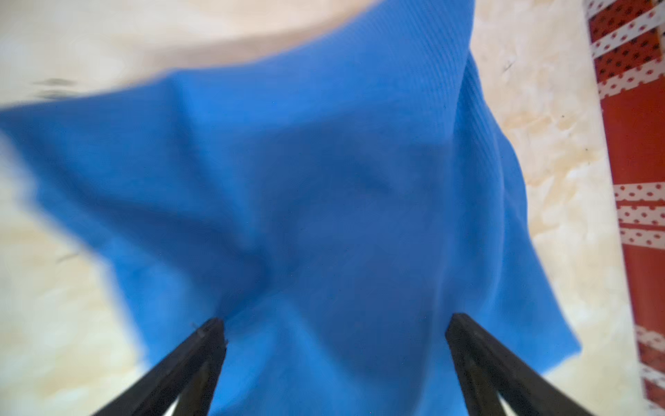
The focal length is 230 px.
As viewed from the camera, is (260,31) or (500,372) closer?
(500,372)

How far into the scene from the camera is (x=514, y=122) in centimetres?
13.6

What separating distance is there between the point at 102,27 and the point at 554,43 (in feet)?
0.82

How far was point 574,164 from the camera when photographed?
0.14 meters

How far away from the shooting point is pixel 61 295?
119 mm

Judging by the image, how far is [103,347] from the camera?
12.1 cm

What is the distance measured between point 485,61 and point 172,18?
173 mm

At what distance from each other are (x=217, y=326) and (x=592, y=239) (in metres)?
0.21

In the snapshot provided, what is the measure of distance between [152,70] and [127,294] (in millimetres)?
109

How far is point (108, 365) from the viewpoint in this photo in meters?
0.12

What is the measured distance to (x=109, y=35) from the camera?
0.12 meters

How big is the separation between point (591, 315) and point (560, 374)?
0.04 meters

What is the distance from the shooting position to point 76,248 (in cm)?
12.0

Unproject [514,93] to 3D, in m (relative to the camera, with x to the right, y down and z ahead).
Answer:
(0.105, -0.060, 0.136)

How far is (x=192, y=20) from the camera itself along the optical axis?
122 mm

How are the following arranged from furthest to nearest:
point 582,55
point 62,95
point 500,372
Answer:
point 582,55 > point 62,95 > point 500,372

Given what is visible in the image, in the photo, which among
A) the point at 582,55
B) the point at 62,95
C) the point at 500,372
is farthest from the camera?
the point at 582,55

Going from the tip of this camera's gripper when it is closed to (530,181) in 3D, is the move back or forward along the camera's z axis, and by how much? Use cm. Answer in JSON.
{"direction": "forward", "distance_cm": 4.3}

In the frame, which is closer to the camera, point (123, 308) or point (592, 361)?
point (123, 308)

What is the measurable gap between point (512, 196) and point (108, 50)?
225 millimetres

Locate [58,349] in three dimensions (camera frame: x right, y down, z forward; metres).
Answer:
(-0.142, 0.070, 0.119)

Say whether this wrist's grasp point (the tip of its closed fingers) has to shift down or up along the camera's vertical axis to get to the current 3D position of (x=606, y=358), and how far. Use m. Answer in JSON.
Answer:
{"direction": "down", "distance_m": 0.039}

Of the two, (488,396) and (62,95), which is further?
(62,95)

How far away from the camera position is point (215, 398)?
0.349 feet

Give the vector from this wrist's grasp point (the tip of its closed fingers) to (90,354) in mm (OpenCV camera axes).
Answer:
(-126, 23, 26)

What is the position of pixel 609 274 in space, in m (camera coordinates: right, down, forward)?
(0.167, 0.041, 0.142)

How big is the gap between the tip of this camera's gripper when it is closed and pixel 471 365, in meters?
0.05
